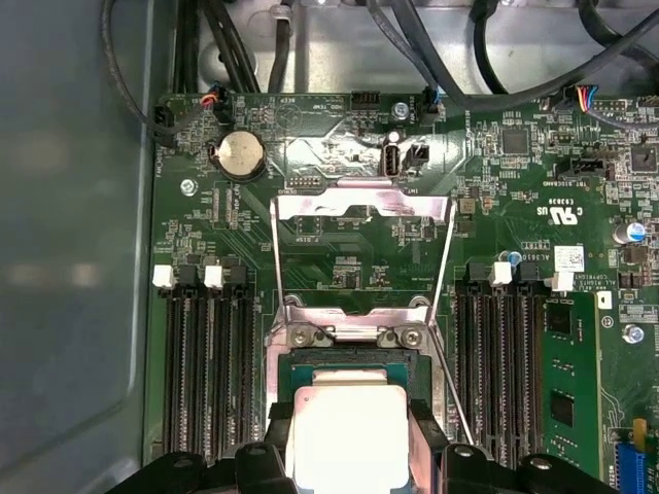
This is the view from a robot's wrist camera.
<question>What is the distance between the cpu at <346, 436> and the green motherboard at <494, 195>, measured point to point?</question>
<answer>About 12.0 cm, straight-line.</answer>
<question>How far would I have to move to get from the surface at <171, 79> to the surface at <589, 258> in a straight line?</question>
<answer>Just about 21.3 cm.</answer>
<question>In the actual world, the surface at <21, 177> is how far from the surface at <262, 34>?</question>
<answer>roughly 14.4 cm</answer>
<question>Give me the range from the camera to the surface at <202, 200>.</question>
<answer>It's about 18.2 cm away.</answer>
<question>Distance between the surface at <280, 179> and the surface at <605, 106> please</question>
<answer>It comes to 15.2 cm.</answer>
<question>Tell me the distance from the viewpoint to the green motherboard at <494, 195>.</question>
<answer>Looks like 18.2 cm.</answer>
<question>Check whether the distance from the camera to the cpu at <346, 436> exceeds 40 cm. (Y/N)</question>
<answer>N.</answer>
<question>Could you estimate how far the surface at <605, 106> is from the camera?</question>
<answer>That's 18.4 cm.</answer>
